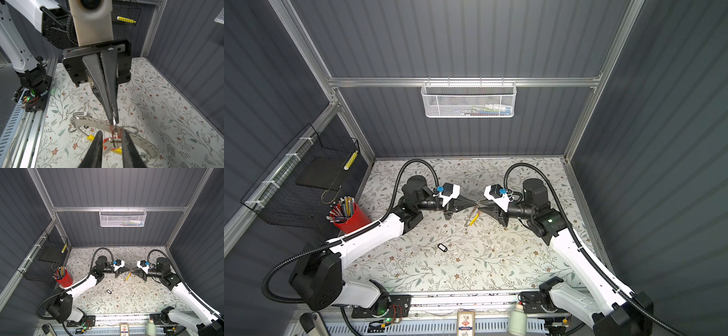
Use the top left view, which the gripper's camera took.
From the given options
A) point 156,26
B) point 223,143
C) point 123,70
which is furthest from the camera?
point 156,26

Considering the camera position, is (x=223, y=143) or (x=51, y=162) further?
(x=223, y=143)

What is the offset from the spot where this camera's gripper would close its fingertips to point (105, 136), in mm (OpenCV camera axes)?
(-24, 139, 273)

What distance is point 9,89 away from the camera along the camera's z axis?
1.543 feet

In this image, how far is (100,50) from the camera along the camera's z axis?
0.126 metres

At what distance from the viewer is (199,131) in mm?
411

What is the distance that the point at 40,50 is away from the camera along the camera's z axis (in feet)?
2.108

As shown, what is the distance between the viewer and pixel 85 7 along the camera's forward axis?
0.278 feet

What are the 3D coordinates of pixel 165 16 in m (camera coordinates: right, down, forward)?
(0.370, -0.433, 0.633)

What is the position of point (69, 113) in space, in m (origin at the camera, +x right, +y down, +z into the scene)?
(-0.186, 0.119, 0.416)

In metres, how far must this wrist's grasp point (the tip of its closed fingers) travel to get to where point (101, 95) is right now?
0.039

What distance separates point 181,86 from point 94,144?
69.4cm

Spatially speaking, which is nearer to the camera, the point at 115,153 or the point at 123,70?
the point at 123,70

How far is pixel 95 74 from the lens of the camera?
110mm

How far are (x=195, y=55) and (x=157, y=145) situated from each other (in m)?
0.476

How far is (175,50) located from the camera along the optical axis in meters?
0.600

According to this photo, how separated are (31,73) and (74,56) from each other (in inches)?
14.26

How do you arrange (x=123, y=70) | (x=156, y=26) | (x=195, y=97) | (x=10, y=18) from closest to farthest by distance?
(x=123, y=70) < (x=10, y=18) < (x=195, y=97) < (x=156, y=26)

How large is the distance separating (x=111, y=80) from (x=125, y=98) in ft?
1.339

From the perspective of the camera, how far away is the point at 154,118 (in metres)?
0.436

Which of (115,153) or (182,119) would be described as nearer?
(115,153)

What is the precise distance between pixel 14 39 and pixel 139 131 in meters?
0.539

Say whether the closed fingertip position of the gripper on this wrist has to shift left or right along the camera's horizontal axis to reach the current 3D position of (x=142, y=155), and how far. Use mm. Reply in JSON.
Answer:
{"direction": "right", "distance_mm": 106}

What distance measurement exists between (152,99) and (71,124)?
413 millimetres

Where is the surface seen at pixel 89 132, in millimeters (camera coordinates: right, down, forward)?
(-86, 175, 371)

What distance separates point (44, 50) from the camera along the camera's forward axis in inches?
25.64

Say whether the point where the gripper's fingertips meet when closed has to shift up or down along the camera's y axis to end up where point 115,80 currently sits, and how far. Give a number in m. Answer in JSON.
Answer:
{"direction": "up", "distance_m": 0.053}
